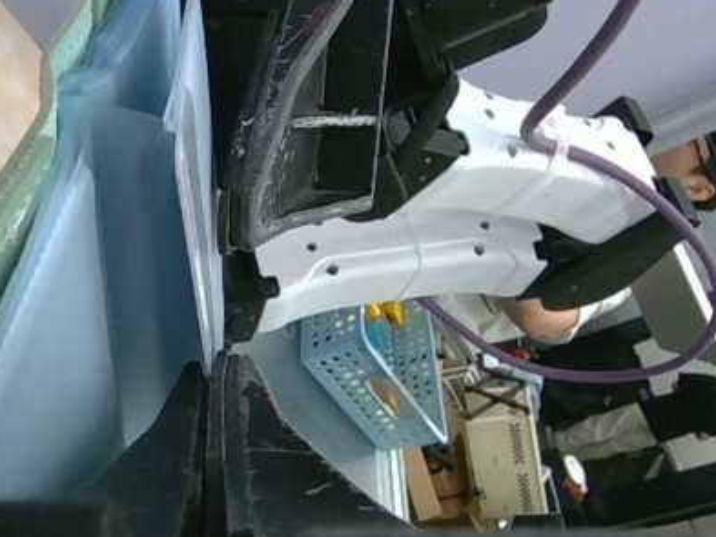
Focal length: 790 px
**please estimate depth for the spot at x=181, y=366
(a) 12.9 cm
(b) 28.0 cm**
a

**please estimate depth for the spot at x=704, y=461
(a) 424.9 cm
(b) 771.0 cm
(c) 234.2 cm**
a

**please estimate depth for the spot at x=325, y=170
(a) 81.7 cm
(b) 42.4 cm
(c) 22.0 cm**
c

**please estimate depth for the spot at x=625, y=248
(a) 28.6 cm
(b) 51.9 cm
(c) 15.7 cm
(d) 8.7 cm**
b

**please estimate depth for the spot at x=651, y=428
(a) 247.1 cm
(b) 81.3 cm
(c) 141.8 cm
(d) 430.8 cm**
d

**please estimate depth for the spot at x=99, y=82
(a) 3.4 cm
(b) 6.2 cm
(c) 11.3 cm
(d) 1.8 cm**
c

